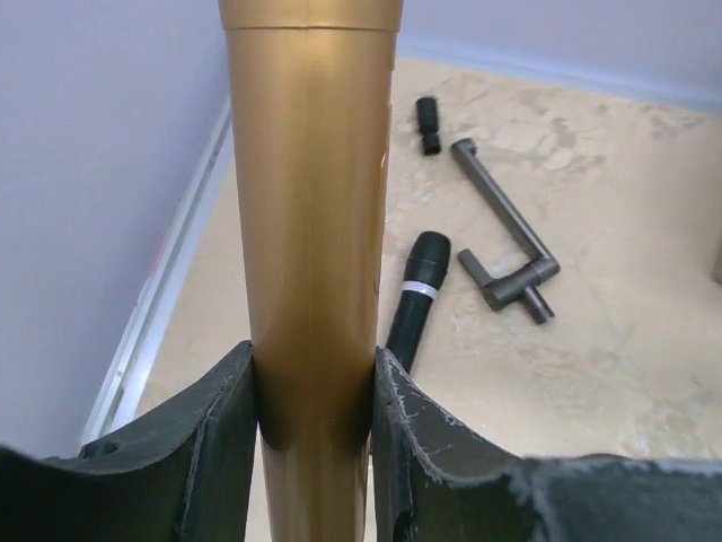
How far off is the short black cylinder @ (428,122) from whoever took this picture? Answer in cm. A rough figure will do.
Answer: The camera is 59cm from the short black cylinder @ (428,122).
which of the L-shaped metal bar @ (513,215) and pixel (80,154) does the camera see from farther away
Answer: I think the L-shaped metal bar @ (513,215).
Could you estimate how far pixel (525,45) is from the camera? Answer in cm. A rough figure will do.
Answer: About 64cm.
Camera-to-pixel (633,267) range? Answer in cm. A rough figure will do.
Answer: About 55cm from the camera.
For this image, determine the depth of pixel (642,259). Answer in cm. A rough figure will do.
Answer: I'd estimate 56cm.
